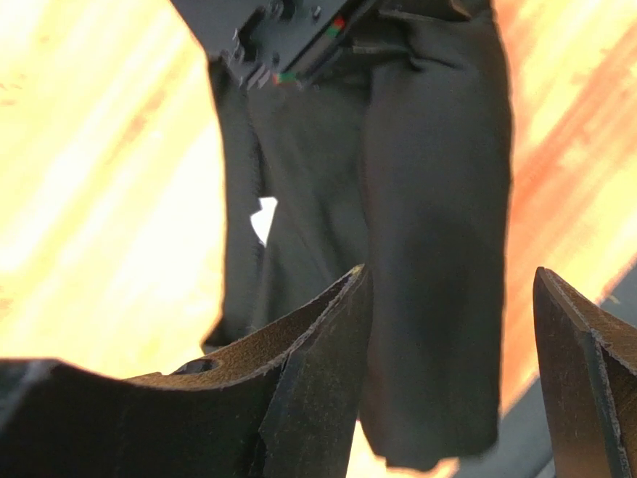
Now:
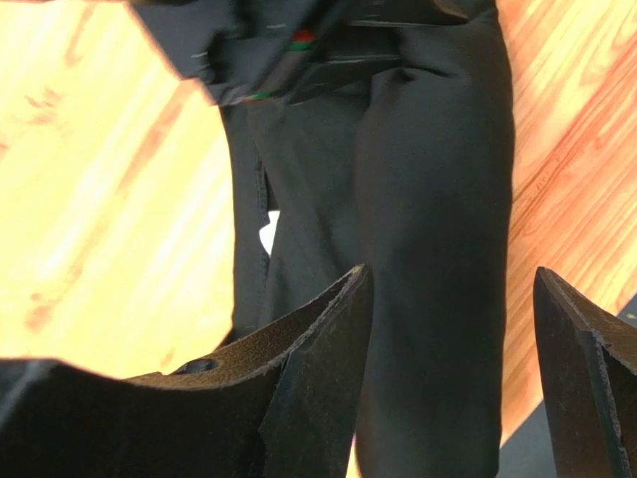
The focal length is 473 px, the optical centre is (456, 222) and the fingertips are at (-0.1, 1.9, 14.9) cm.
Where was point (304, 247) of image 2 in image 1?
[302, 233]
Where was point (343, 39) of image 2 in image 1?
[365, 28]
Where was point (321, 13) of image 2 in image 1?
[359, 0]
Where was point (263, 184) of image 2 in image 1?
[257, 170]
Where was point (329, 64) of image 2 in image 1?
[352, 49]
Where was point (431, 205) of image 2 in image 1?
[434, 191]
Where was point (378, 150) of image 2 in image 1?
[382, 136]
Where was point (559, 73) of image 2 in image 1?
[551, 71]
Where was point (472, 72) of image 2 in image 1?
[480, 65]
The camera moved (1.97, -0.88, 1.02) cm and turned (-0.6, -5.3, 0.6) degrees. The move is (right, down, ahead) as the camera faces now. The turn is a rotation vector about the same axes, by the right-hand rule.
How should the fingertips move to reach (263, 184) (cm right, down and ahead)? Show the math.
Match in image 1: (257, 170)
Lens distortion: small
With the camera's turn undone = (257, 170) rotated by (0.6, 5.3, -0.6) degrees = (306, 169)
Disparity in x = 306 − 263 = 43 px
Pixels from centre = 306 − 456 = -150 px
Depth = (focal length × move right − pixels from centre × move ahead) / disparity = (473 × 1.97 − (-150) × 1.02) / 43 = (931.81 − (-153)) / 43 = 1084.81 / 43 = 25.2 cm
Right of the camera = (x − centre x) × depth / focal length = (263 − 456) × 25.2 / 473 = -10.3 cm
Down from the camera = (y − centre y) × depth / focal length = (184 − 222) × 25.2 / 473 = -2.0 cm
Offset = (right, down, depth) − fingertips = (-10.3, -2.0, 25.2) − (-0.1, 1.9, 14.9) = (-10.2, -3.9, 10.3) cm
Between the fingers? no
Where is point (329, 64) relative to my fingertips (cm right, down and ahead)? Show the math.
Match in image 1: (352, 49)
Lens distortion: small
With the camera's turn undone = (352, 49) rotated by (0.6, 5.3, -0.6) degrees = (395, 47)
Disparity in x = 395 − 329 = 66 px
Pixels from centre = 395 − 456 = -61 px
Depth = (focal length × move right − pixels from centre × move ahead) / disparity = (473 × 1.97 − (-61) × 1.02) / 66 = (931.81 − (-62.22)) / 66 = 994.03 / 66 = 15.1 cm
Right of the camera = (x − centre x) × depth / focal length = (329 − 456) × 15.1 / 473 = -4.1 cm
Down from the camera = (y − centre y) × depth / focal length = (64 − 222) × 15.1 / 473 = -5.0 cm
Offset = (right, down, depth) − fingertips = (-4.1, -5.0, 15.1) − (-0.1, 1.9, 14.9) = (-4.0, -6.9, 0.2) cm
Between the fingers? no
